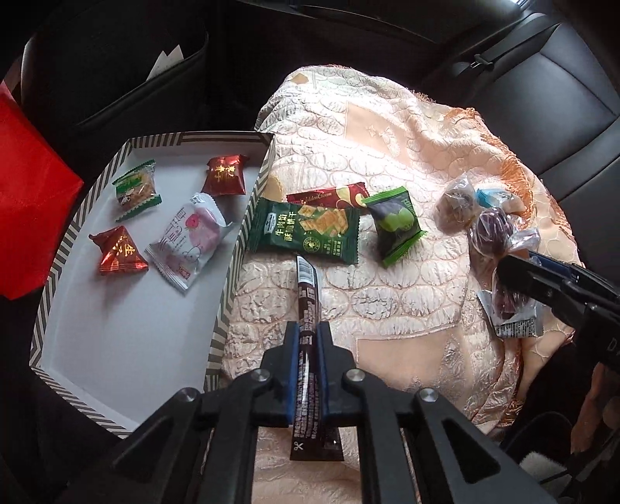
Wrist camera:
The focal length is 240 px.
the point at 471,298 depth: 213 millimetres
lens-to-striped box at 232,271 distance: 172 millimetres
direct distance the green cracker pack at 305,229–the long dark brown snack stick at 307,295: 76 millimetres
